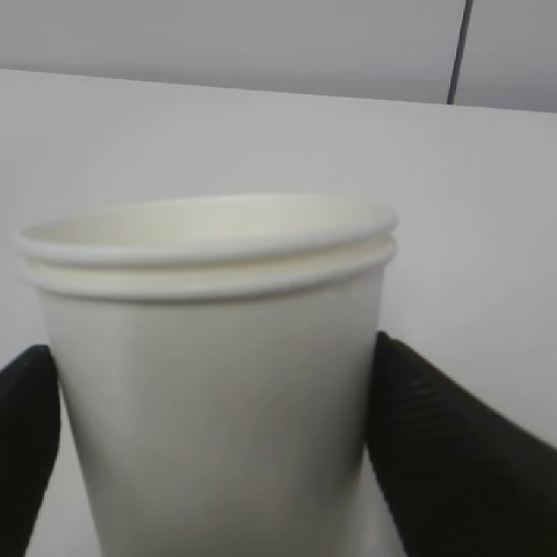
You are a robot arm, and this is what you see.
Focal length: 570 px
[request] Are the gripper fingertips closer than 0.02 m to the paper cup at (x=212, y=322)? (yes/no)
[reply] No
